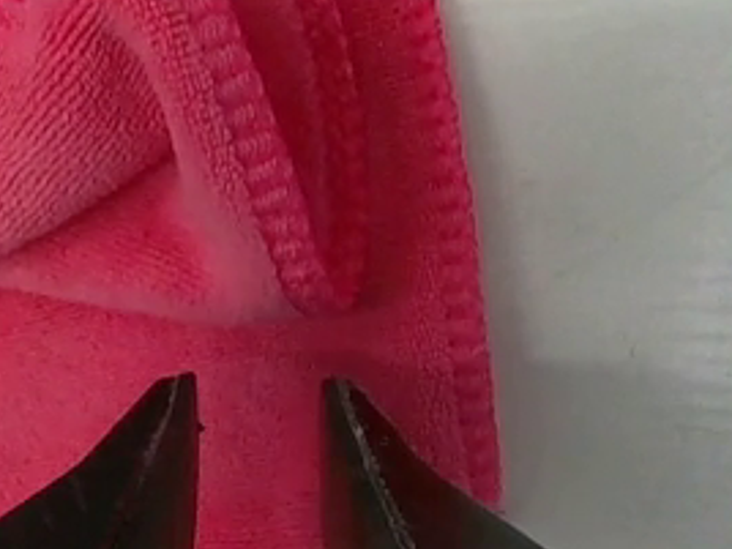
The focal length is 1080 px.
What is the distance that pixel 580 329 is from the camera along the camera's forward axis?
16.0 centimetres

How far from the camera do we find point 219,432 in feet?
0.553

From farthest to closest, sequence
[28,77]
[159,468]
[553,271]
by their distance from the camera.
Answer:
[553,271] → [28,77] → [159,468]

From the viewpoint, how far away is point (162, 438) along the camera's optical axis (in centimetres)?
11.8

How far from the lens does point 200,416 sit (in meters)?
0.169

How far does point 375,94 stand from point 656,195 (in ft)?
0.137

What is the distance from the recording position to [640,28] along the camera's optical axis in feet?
0.491

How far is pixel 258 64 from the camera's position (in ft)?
0.461

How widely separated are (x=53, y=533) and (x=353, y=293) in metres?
0.068

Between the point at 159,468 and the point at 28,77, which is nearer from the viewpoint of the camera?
the point at 159,468

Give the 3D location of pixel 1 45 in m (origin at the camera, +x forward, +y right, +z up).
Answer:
(0.143, -0.050, 0.031)

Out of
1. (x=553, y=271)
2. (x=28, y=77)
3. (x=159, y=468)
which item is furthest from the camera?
(x=553, y=271)

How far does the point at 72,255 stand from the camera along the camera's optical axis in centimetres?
15.9

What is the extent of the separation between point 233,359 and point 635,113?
0.069m

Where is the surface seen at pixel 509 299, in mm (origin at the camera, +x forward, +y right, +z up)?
(162, 21, -4)

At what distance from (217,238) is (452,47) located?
44 millimetres

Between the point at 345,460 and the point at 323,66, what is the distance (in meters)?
0.052

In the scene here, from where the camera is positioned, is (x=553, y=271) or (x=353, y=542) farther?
(x=553, y=271)

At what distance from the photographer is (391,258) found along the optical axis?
0.155 meters

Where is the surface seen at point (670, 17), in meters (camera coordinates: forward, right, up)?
(0.149, 0.041, 0.035)

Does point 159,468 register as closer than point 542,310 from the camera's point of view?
Yes

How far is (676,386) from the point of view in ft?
0.522

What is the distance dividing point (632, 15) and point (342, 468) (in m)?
0.073
